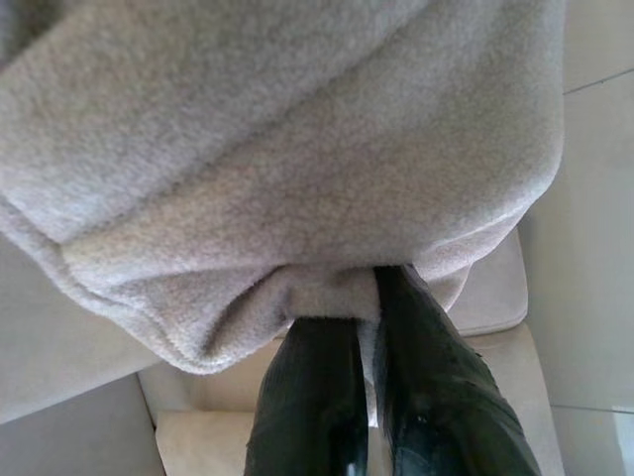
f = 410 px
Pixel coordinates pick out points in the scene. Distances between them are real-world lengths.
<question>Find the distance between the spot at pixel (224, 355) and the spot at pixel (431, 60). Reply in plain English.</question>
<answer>The real-world distance between the spot at pixel (224, 355) and the spot at pixel (431, 60) is approximately 6.2 cm.</answer>
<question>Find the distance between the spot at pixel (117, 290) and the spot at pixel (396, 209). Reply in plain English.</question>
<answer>The real-world distance between the spot at pixel (117, 290) and the spot at pixel (396, 209) is approximately 4.8 cm.</answer>
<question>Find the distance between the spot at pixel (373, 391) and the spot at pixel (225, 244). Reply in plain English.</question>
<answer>The real-world distance between the spot at pixel (373, 391) and the spot at pixel (225, 244) is approximately 3.7 cm.</answer>
